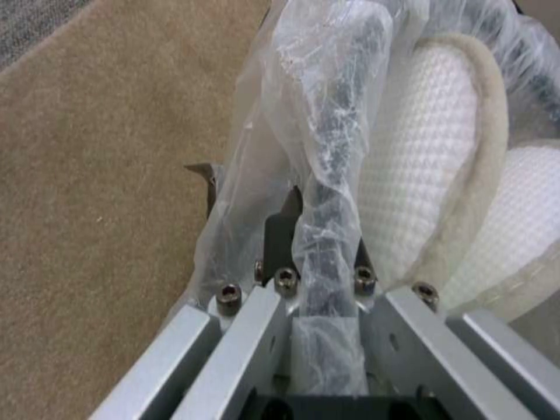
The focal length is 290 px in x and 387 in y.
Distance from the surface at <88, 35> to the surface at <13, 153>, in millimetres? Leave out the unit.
139

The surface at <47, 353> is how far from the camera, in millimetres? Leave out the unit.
263

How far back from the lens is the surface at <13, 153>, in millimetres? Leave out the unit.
288

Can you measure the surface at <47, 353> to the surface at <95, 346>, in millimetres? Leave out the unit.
39

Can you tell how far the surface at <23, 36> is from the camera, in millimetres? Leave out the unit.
317

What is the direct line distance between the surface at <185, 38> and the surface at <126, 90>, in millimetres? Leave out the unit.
108

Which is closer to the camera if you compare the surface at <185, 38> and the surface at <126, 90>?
surface at <126, 90>

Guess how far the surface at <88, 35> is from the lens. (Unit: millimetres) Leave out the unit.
348

